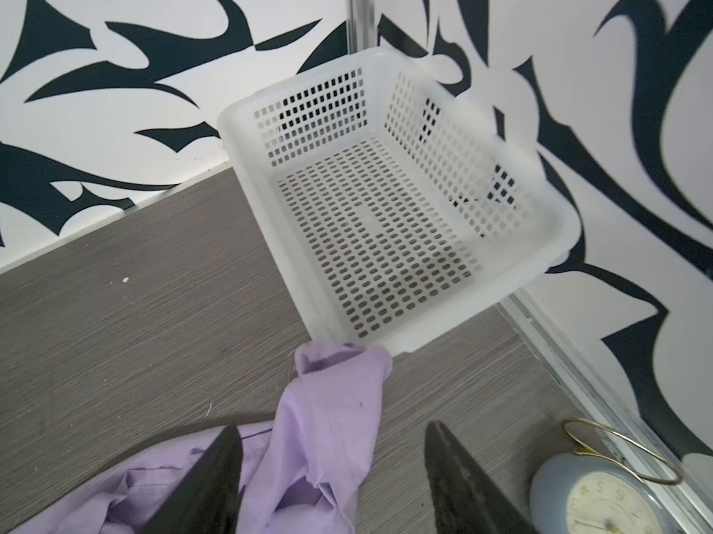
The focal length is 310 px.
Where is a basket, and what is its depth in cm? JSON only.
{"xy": [312, 119], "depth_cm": 45.1}
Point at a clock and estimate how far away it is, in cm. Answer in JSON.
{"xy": [600, 497], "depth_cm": 22.9}
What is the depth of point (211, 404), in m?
0.340
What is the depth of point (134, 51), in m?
0.379
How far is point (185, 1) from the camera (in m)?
0.367
